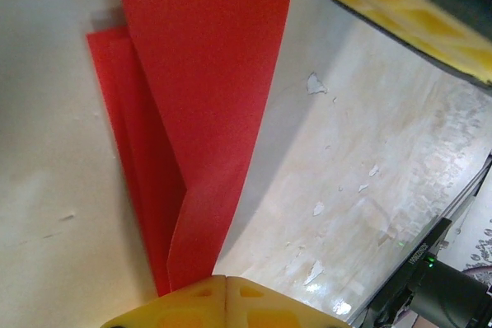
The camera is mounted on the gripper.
What's the left/right, up/down, in/out move that gets the jaws onto the layered red paper at (185, 73) (inches)?
=> left by 0.3, up by 2.5, back by 0.3
